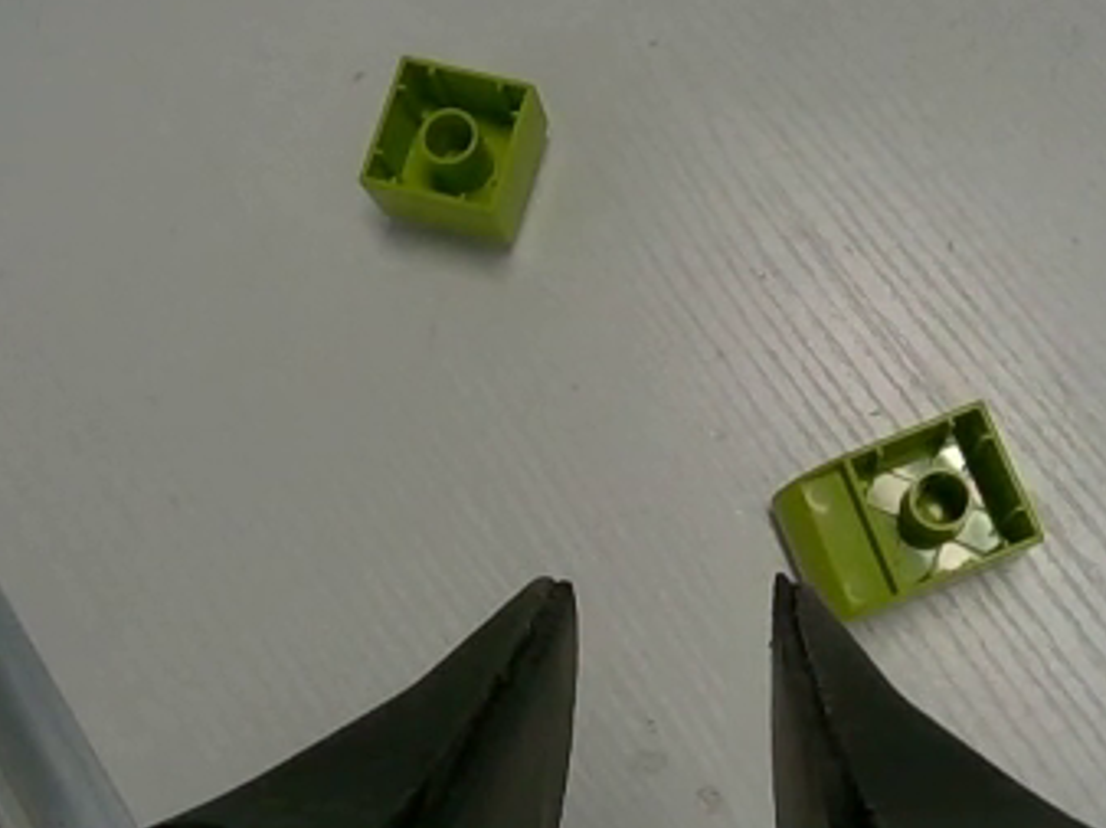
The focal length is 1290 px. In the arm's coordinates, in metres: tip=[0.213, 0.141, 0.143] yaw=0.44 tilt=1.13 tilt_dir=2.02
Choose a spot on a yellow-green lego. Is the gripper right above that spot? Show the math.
Yellow-green lego: at (456, 148)
Going straight down, the gripper lands at: (715, 693)
Gap right in the image ≈ -0.060 m
Gap up in the image ≈ 0.122 m
Image right, in the arm's axes = (cos(yaw), sin(yaw)) = (cos(0.44), sin(0.44)) = (0.905, 0.426)
Image up, in the arm's axes = (-sin(yaw), cos(yaw)) = (-0.426, 0.905)
Move = gap right × image right + gap up × image up = -0.060 × (0.905, 0.426) + 0.122 × (-0.426, 0.905) = (-0.106, 0.085) m
New position = tip + move = (0.213, 0.141) + (-0.106, 0.085) = (0.107, 0.226) m
Length of the move = √((-0.106)² + 0.085²) = 0.136 m
Lined up (within 0.02 m)? 0.136 ≥ 0.02, so no
